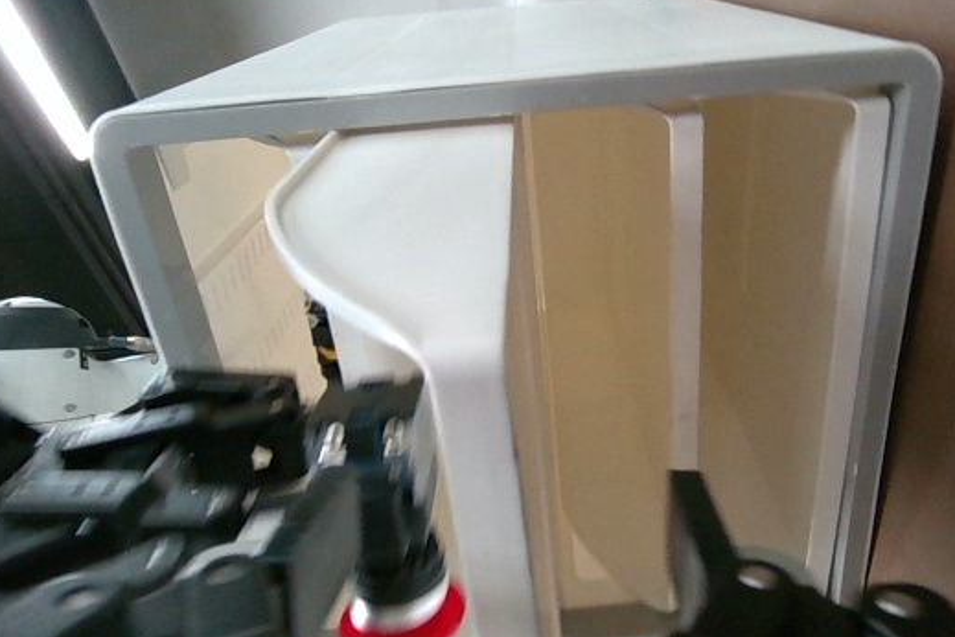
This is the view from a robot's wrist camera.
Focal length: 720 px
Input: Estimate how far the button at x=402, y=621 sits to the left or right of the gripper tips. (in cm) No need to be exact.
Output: left by 3 centimeters
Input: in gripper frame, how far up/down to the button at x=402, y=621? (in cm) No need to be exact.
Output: down by 4 centimeters
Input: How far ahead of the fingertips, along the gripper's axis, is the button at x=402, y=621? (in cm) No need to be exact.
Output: about 3 centimeters
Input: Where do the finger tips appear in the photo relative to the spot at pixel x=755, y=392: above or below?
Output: below
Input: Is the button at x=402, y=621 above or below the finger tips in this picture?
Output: below
